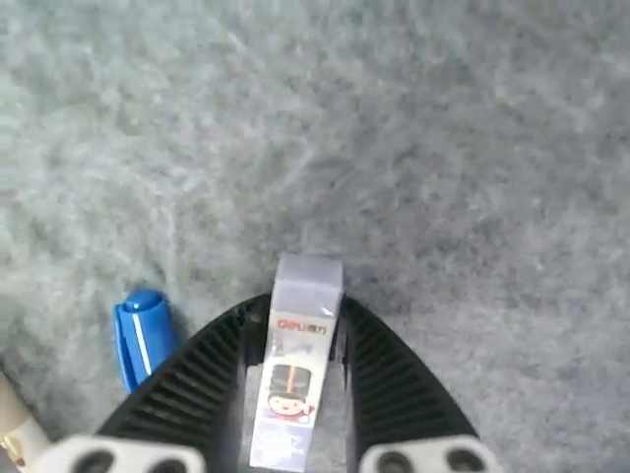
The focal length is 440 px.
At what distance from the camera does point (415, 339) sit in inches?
4.86

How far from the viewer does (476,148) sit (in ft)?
0.35

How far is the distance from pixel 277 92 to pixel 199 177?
0.03 m

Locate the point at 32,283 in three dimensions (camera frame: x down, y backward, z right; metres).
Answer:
(0.013, -0.123, -0.080)

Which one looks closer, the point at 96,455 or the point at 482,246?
the point at 96,455

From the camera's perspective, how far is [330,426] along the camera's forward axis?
13.5 centimetres

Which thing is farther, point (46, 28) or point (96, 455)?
point (46, 28)

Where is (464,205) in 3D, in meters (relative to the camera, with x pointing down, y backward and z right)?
(-0.008, -0.111, 0.035)

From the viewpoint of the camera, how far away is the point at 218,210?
0.11m

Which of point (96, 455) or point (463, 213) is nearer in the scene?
point (96, 455)

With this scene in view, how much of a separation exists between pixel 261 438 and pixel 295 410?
1.4 centimetres

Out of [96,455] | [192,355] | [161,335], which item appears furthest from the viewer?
[161,335]

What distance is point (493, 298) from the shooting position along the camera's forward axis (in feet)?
0.39

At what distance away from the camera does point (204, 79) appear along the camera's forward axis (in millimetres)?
105

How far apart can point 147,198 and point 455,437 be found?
0.09 metres

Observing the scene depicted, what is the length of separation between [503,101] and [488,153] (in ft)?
0.04

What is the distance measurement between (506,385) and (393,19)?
0.10 meters

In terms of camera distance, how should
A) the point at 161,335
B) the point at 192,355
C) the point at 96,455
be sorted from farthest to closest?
the point at 161,335, the point at 192,355, the point at 96,455

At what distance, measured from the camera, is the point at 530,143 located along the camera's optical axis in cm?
10.6

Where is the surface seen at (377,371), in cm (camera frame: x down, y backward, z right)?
(2.9, -9.7, 1.1)

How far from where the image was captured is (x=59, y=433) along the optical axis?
0.455 ft

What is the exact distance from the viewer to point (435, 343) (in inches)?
4.86

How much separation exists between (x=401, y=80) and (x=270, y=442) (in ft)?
0.33
